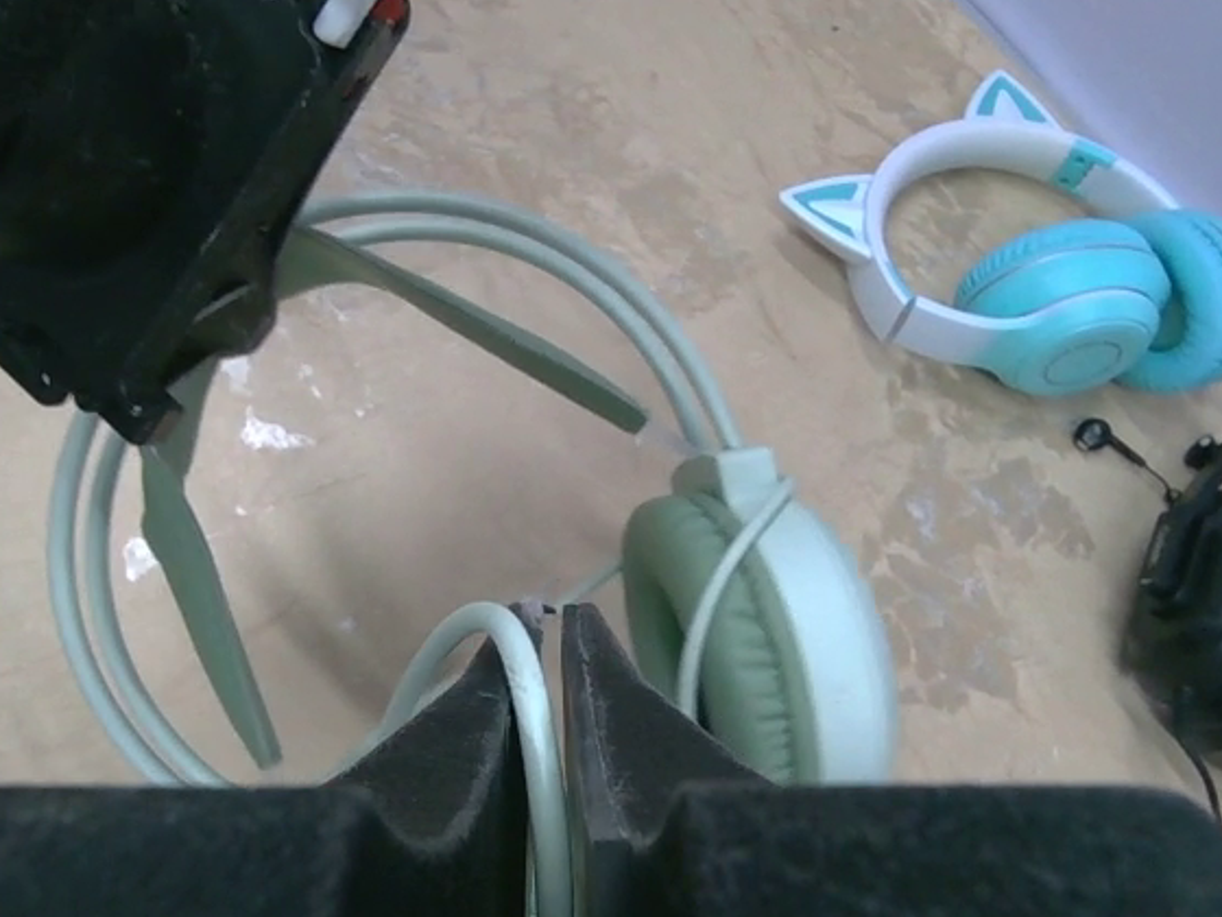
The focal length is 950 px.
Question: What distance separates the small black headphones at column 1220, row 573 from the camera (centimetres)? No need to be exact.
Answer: Around 39 centimetres.

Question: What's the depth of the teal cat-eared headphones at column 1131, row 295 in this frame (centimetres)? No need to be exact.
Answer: Estimated at 40 centimetres.

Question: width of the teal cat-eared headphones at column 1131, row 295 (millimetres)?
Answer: Probably around 183 millimetres.

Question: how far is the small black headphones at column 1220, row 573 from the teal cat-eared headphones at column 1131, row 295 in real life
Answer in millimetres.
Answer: Around 123 millimetres.

